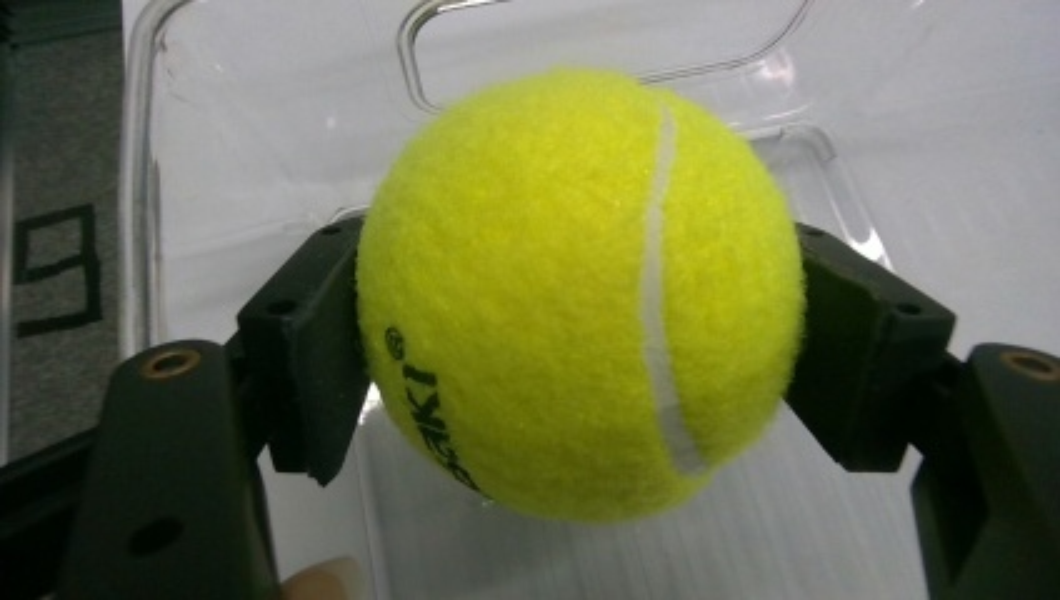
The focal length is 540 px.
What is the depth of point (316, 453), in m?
0.077
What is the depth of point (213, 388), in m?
0.067
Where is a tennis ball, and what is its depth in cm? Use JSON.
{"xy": [578, 268], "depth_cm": 5.0}
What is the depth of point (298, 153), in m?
0.162
